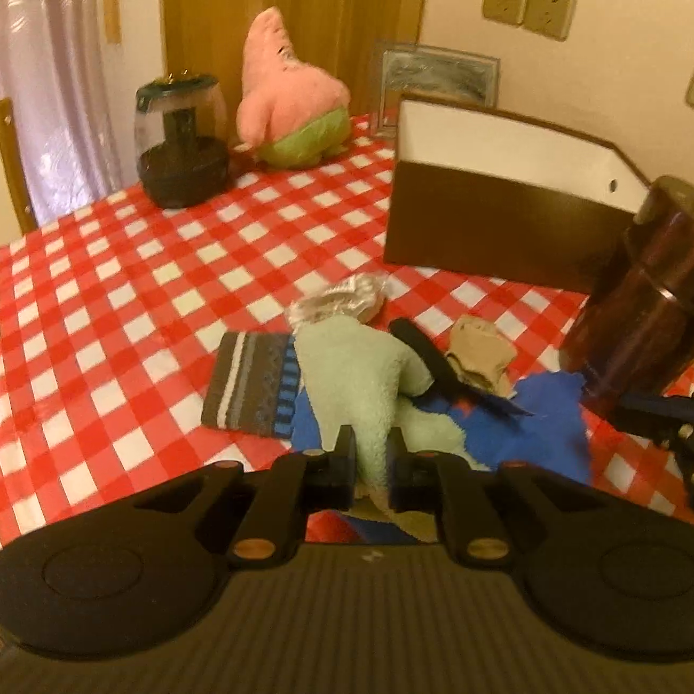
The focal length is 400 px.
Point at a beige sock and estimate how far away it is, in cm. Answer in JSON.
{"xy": [482, 355], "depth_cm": 29.7}
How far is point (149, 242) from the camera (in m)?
0.399
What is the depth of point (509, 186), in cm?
32.0
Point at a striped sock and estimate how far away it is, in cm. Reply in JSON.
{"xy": [252, 387], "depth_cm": 27.7}
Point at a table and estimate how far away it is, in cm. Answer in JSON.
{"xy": [116, 299], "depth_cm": 33.7}
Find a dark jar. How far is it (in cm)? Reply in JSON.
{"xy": [183, 147], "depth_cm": 40.4}
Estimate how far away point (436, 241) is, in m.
0.378
